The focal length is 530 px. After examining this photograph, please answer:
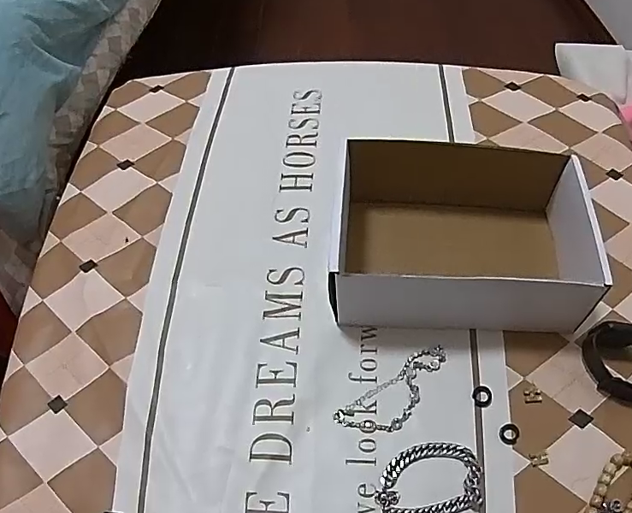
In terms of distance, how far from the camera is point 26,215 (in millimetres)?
477

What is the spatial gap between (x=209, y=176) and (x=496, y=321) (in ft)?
0.901

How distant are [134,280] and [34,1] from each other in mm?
379

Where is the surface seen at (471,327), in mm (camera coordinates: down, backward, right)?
(49, -359, 110)

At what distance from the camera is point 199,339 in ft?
1.222

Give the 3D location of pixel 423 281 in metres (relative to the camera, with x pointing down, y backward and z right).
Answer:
(0.014, -0.311, 0.064)

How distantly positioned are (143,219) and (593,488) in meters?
0.412

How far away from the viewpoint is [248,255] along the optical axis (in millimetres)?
412

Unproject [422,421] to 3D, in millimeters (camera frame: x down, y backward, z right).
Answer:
(107, -326, 69)

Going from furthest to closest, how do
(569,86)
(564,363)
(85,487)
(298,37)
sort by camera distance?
(298,37), (569,86), (564,363), (85,487)

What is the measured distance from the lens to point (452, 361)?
1.146 feet

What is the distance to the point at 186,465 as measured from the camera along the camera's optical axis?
32.0 cm

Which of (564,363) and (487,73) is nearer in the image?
(564,363)

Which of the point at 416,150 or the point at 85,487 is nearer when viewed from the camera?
the point at 85,487

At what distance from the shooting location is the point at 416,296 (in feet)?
1.073

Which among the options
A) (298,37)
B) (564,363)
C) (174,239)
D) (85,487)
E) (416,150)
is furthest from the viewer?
(298,37)

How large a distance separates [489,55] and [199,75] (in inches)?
40.03

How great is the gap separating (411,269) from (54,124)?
0.445m

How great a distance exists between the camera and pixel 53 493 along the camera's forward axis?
0.311 m

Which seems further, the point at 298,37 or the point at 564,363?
the point at 298,37

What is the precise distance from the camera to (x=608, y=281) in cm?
29.8

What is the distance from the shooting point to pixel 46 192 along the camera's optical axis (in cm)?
50.7

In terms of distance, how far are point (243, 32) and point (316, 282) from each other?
4.099 feet
